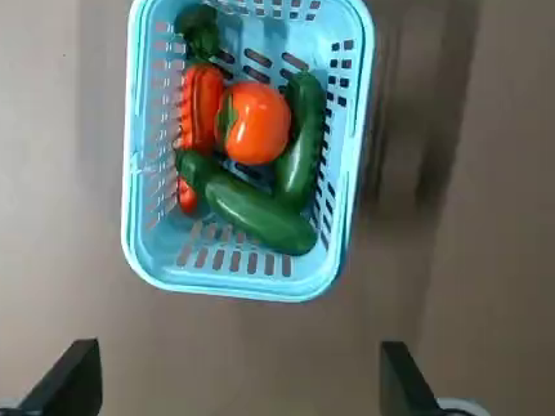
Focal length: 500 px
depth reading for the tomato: 47.3 cm
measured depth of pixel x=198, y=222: 55.8 cm
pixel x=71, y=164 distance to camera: 57.4 cm
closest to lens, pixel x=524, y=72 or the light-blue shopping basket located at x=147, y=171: the light-blue shopping basket located at x=147, y=171
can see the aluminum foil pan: no
